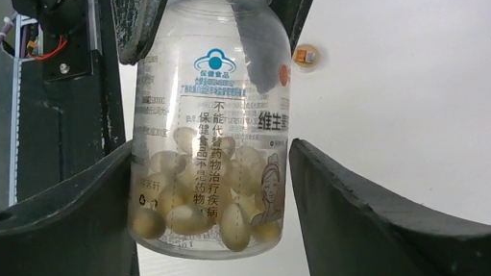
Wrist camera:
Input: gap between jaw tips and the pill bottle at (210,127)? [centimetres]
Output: I'd put it at 5 cm.
